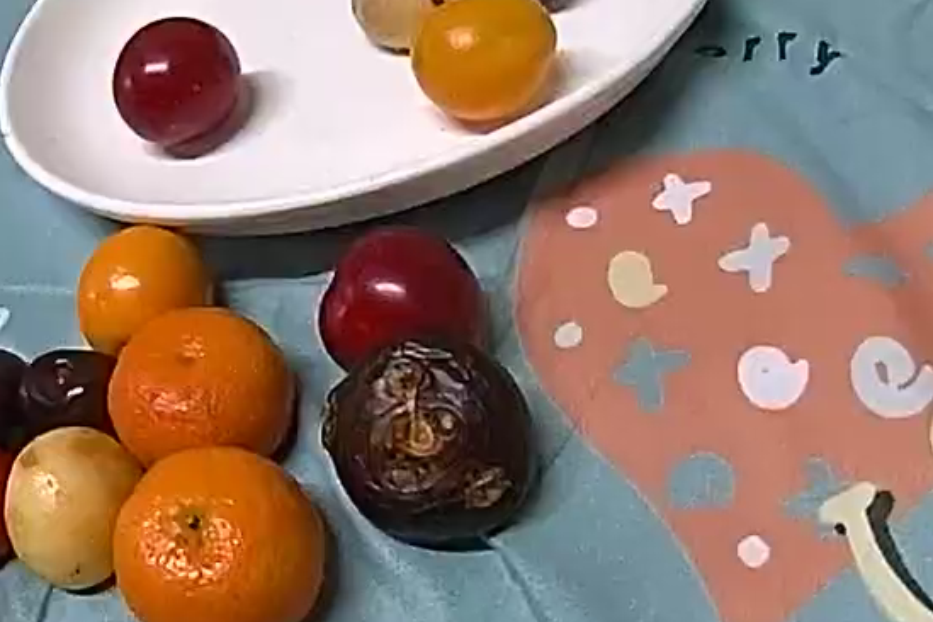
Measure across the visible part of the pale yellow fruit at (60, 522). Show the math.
Real size ~ 3.7 cm
Edges: (44, 577), (89, 429)
Size in pixels = sqrt((89 - 44)**2 + (577 - 429)**2) = 155 px
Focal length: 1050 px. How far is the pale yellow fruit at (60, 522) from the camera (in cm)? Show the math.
Distance = focal length * real size / size in pixels = 1050 * 3.7 / 155 = 25.1 cm
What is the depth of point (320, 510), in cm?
24.3
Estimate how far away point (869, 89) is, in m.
0.267
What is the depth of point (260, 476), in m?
0.217
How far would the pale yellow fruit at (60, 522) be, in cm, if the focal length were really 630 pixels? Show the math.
Distance = focal length * real size / size in pixels = 630 * 3.7 / 155 = 15.0 cm
